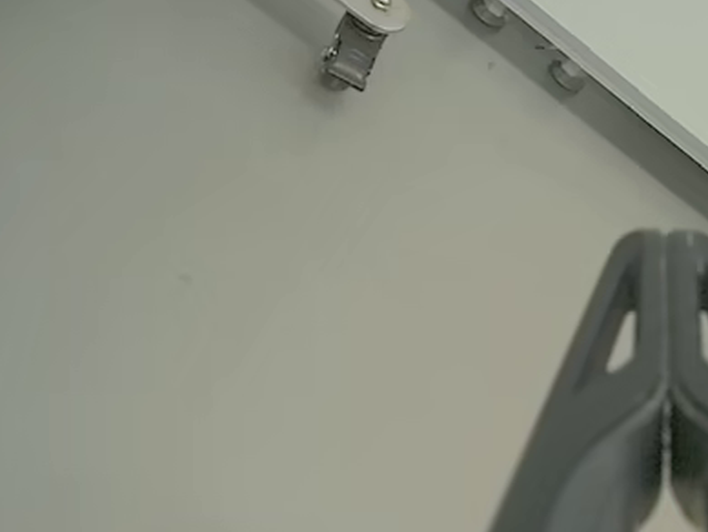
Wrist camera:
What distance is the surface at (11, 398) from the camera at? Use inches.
20.3
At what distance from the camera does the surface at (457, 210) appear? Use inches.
27.2
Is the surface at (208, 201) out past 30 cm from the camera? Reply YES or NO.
YES
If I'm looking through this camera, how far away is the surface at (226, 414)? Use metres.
0.552
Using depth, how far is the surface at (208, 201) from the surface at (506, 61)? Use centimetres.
32.4
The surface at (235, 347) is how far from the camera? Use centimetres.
57.3
